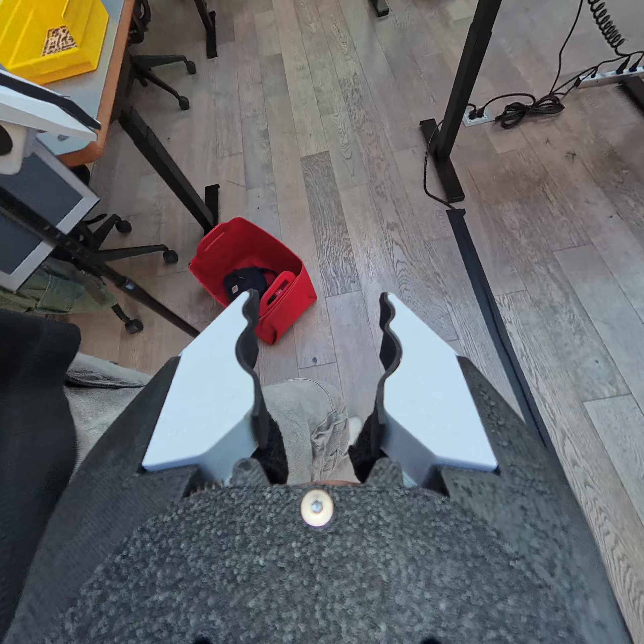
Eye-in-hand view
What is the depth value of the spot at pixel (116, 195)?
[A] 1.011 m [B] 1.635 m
B
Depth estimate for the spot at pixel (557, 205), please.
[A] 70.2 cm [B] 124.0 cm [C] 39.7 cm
B
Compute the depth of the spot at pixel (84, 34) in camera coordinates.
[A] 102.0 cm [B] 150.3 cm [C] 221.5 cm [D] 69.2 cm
D
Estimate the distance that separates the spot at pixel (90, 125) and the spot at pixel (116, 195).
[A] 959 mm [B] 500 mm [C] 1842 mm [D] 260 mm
C
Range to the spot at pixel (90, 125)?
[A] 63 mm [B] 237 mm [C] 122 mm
B
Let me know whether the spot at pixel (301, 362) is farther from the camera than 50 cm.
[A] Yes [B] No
A
